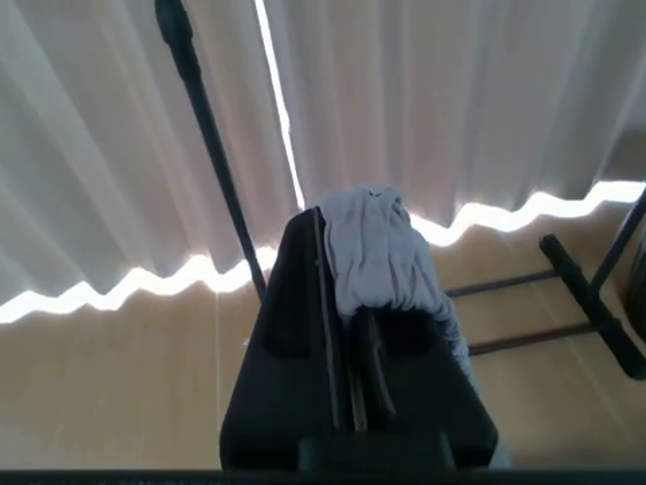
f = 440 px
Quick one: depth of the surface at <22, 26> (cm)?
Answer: roughly 67.8 centimetres
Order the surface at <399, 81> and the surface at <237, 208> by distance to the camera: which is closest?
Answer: the surface at <237, 208>
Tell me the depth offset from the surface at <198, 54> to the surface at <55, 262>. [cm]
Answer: roughly 32.3 centimetres
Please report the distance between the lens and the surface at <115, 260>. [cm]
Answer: roughly 116.4 centimetres
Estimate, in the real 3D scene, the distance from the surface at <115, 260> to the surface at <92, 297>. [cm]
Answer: roughly 14.5 centimetres
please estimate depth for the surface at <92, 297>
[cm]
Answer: roughly 120.7 centimetres
